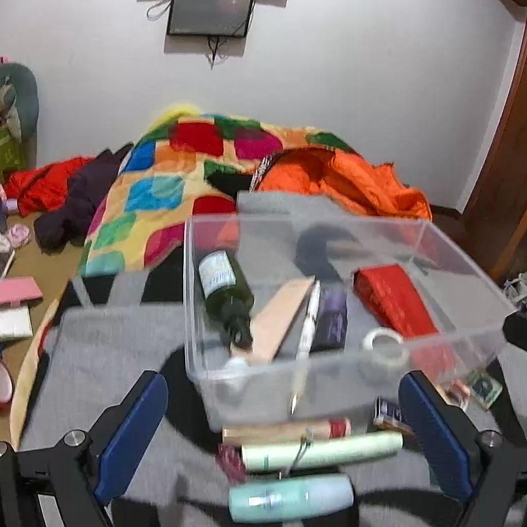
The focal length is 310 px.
Judging by the image, which way, down or up, should the pale green tube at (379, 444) go to reach the tape roll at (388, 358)?
Answer: Up
Picture-wise, is the pale green tube up or down from the green bottle?
Answer: Down
Which horizontal direction in the frame leads the pale green tube to the green bottle?
Answer: Left
Locate the green bottle first; is the tape roll on its left or right side in the image?
Answer: Right
So the gripper opens to 90 mm. Is the green bottle too wide for it? (yes/no)
Answer: No
